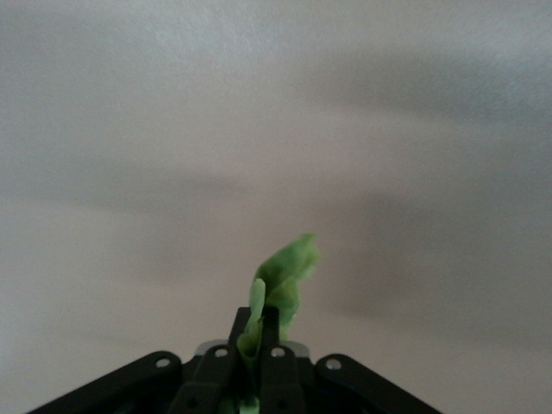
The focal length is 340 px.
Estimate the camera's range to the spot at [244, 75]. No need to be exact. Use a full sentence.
The spot at [244, 75] sits 24 centimeters from the camera.

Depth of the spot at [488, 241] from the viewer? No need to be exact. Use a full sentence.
The spot at [488, 241] sits 27 centimeters from the camera.

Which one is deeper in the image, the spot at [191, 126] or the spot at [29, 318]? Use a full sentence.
Comparing the spot at [29, 318] with the spot at [191, 126], the object at greater depth is the spot at [29, 318].

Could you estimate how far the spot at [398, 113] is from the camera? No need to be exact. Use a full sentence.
The distance between the lens and the spot at [398, 113] is 24 centimeters.

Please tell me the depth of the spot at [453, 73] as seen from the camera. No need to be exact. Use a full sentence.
The spot at [453, 73] is at a depth of 22 centimeters.

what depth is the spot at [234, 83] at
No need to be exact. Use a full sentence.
Relative to the camera, the spot at [234, 83] sits at a depth of 24 centimeters.

